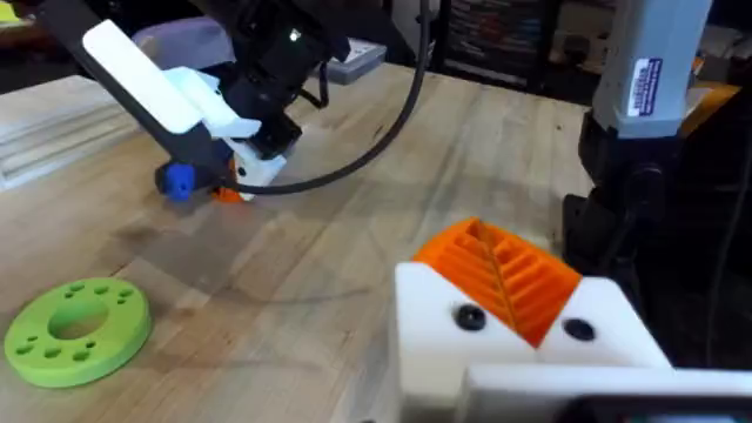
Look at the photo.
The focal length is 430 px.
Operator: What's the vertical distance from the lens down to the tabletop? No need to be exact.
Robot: 283 millimeters.
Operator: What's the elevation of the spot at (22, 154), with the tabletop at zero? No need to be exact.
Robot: 28 millimeters.
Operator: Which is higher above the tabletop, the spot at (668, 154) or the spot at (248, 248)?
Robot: The spot at (668, 154).
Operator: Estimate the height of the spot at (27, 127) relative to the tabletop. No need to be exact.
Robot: 49 millimeters.
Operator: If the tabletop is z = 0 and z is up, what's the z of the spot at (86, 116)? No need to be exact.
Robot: 41 millimeters.
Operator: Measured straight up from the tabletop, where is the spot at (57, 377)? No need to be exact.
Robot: 16 millimeters.
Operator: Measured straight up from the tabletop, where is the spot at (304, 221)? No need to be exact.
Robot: 0 millimeters.
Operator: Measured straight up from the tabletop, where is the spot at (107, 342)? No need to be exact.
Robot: 20 millimeters.
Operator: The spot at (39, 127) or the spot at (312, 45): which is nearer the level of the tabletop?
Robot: The spot at (39, 127).
